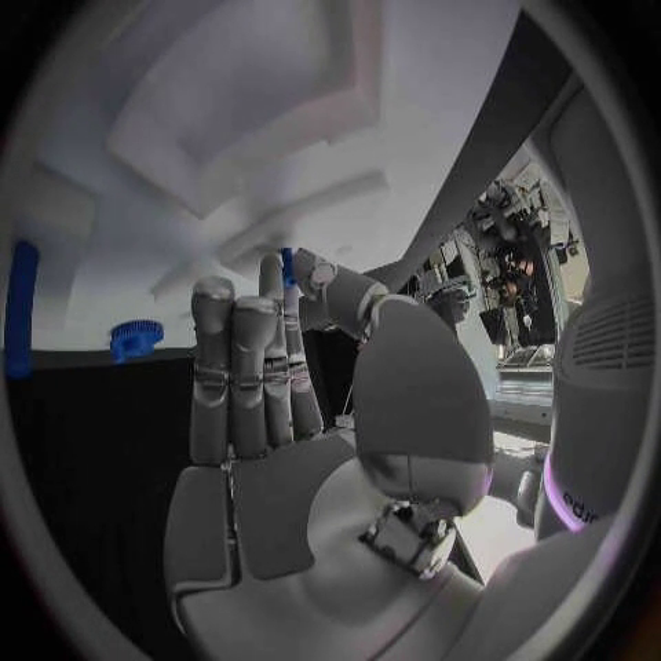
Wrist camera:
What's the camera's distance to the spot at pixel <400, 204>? It's 0.118 m away.
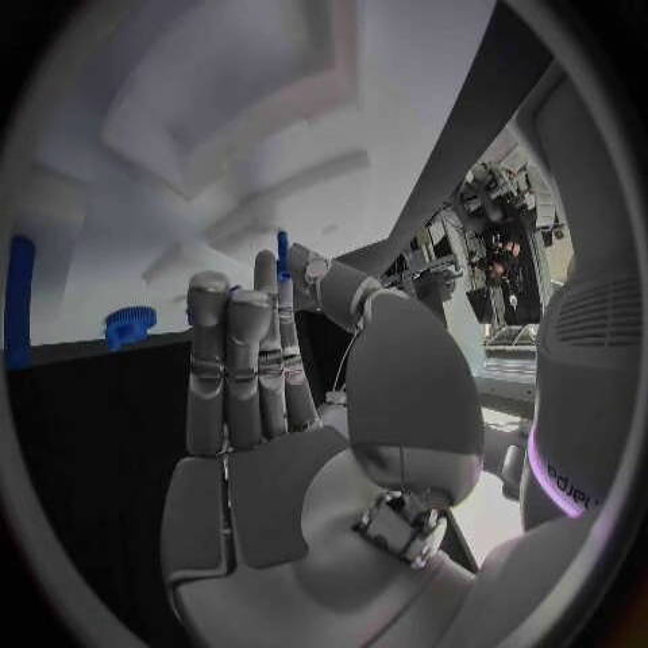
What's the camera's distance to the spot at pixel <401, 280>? It's 1.164 m away.
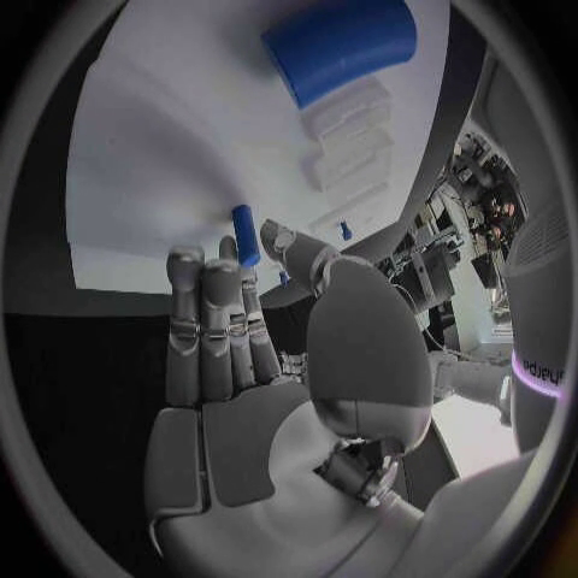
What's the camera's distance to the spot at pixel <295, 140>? It's 0.095 m away.
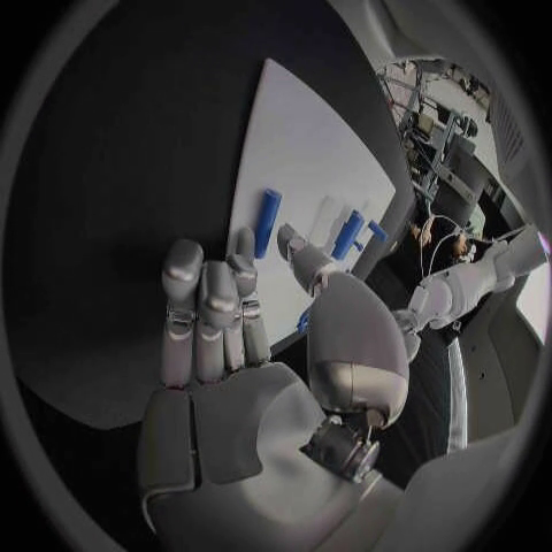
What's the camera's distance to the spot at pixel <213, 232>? It's 0.121 m away.
